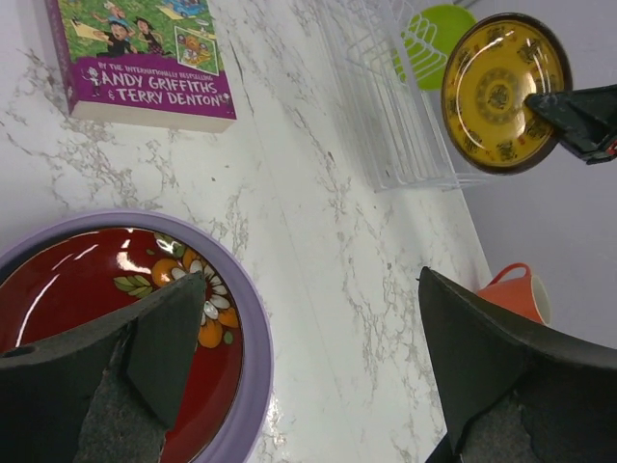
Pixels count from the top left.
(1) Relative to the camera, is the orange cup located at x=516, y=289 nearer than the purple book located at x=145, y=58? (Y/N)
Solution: N.
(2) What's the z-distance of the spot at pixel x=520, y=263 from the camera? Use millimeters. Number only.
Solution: 660
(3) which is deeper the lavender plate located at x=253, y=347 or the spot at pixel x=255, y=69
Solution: spot at pixel x=255, y=69
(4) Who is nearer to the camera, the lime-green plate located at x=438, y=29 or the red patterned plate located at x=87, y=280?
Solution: red patterned plate
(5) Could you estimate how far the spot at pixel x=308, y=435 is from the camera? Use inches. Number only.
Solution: 13.1
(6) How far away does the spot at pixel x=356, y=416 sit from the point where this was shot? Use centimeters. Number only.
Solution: 38.1
